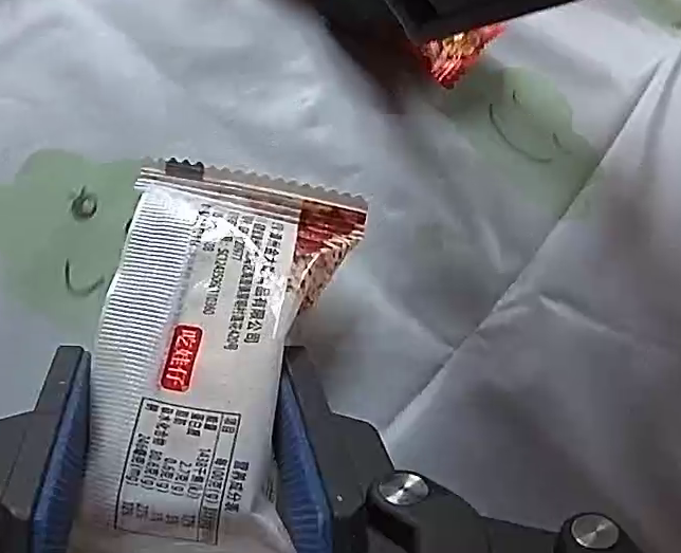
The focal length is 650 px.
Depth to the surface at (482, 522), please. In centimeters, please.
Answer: roughly 7.8 centimeters
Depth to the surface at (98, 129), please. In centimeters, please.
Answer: roughly 14.6 centimeters
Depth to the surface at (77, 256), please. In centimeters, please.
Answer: roughly 13.2 centimeters
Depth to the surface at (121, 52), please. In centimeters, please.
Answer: roughly 15.7 centimeters
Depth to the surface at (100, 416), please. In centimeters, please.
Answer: roughly 10.4 centimeters
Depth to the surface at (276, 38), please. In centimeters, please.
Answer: roughly 17.1 centimeters
